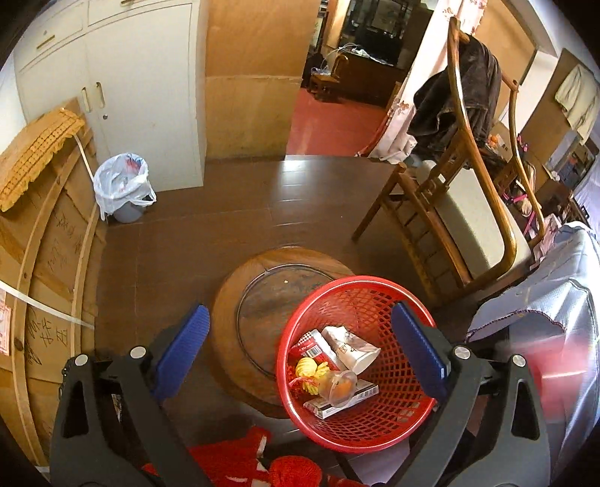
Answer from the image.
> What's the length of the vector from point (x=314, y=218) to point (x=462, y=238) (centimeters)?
69.0 centimetres
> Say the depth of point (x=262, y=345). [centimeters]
36.0 centimetres
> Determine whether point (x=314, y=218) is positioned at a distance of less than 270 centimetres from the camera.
Yes
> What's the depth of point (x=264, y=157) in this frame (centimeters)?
133.5 centimetres
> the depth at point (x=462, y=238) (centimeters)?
53.5 centimetres
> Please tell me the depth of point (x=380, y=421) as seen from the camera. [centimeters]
21.4 centimetres
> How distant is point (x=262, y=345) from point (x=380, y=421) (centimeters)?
22.8 centimetres
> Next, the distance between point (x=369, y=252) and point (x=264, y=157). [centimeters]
83.1 centimetres
